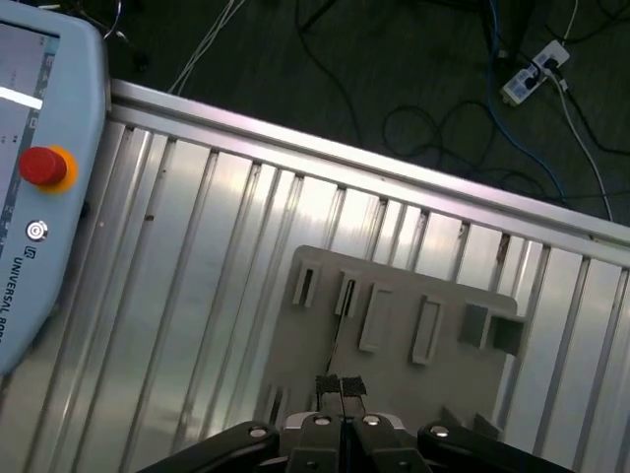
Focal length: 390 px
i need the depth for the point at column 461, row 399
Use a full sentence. The depth of the point at column 461, row 399 is 13.6 inches.
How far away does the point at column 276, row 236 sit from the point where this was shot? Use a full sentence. The estimated depth of the point at column 276, row 236 from the camera is 13.9 inches.
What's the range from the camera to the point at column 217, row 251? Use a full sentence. The point at column 217, row 251 has a depth from the camera of 13.8 inches.
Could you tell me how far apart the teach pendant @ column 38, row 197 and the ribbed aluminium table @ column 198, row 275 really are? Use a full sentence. The estimated distance from the ribbed aluminium table @ column 198, row 275 to the teach pendant @ column 38, row 197 is 5.4 inches.
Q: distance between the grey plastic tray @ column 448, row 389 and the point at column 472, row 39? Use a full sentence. The straight-line distance between the grey plastic tray @ column 448, row 389 and the point at column 472, row 39 is 48.3 inches.
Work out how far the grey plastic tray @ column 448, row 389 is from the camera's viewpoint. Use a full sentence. The depth of the grey plastic tray @ column 448, row 389 is 13.6 inches.
